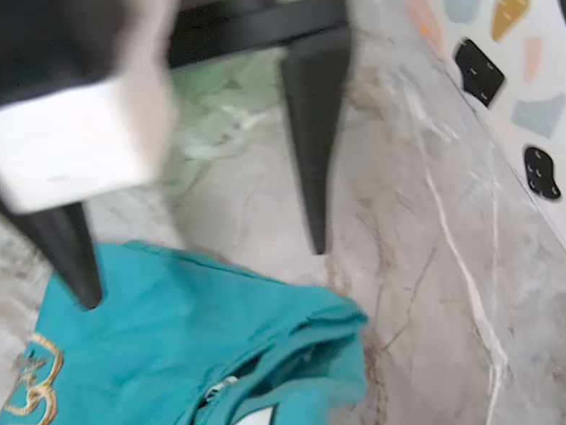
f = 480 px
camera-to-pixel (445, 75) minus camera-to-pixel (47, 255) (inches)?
by 10.4 in
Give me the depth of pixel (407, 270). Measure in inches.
13.6 in.
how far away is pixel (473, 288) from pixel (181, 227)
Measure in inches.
Estimated: 8.4 in.
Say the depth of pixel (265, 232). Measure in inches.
I'd say 12.8 in.
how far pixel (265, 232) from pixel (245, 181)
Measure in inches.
About 1.5 in.
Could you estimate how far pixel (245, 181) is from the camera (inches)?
Its depth is about 13.3 in.
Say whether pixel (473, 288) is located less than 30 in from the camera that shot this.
Yes.
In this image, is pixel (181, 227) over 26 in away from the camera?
No.
